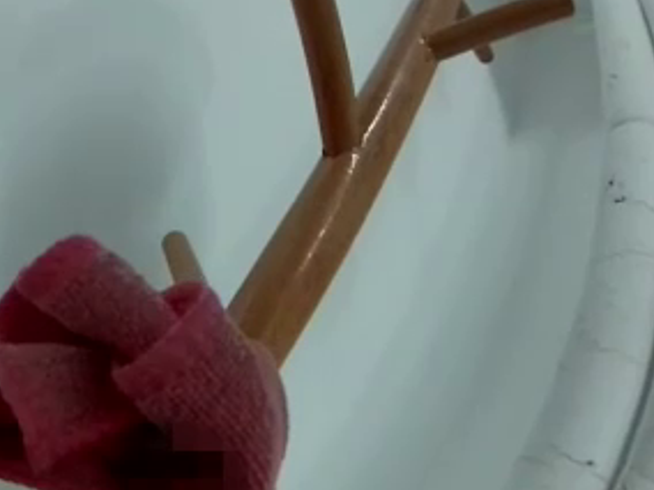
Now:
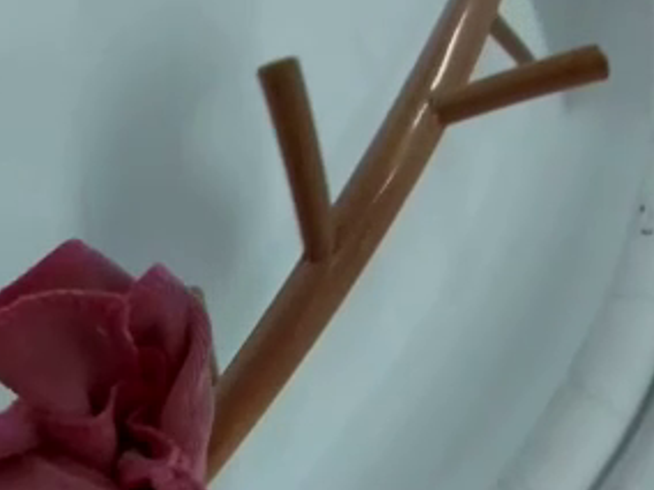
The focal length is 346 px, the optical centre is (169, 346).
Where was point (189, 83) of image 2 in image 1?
[156, 79]
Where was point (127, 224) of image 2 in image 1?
[77, 220]
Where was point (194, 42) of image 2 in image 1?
[164, 41]
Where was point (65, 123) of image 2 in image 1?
[16, 102]
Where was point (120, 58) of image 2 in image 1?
[85, 45]
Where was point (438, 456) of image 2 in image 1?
out of view
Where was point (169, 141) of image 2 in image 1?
[130, 134]
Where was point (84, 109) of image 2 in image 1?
[39, 90]
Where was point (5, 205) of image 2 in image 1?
out of view
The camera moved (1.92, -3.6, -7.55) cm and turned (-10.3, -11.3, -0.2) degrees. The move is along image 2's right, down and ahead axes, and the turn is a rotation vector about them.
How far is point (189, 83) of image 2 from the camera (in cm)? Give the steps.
Same point in image 1: (156, 79)
Lens distortion: too large to triangulate
Depth by eye ≈ 31.3 cm
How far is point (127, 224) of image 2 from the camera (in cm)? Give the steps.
Same point in image 1: (77, 220)
Lens distortion: too large to triangulate
Depth by eye ≈ 36.0 cm
